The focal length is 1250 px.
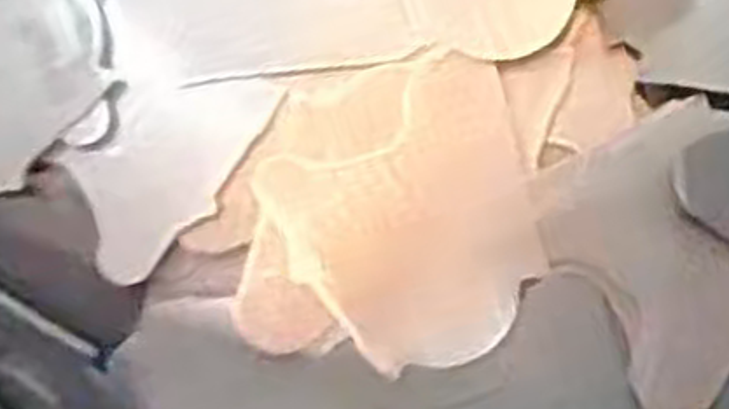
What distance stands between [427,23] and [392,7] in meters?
0.019

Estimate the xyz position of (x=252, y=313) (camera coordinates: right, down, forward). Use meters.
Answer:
(-0.051, 0.051, 0.615)

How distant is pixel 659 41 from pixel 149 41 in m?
0.254

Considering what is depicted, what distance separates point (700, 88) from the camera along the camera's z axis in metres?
0.619

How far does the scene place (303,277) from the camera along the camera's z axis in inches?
24.23

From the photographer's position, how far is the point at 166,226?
0.630m

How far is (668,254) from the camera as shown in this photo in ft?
2.003

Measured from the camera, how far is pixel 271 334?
615 millimetres

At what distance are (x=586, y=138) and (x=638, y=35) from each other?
0.199ft

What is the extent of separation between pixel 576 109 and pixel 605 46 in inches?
1.43

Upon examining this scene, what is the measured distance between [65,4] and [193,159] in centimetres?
9.9

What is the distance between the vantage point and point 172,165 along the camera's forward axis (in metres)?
0.629

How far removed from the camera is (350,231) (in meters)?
0.616

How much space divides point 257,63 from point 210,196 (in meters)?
0.068

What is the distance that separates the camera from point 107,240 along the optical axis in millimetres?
634

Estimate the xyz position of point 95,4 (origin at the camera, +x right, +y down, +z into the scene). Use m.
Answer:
(-0.130, -0.098, 0.634)

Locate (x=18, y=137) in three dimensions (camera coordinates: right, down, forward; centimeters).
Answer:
(-16.4, -3.3, 63.5)

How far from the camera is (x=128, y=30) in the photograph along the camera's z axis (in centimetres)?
63.3
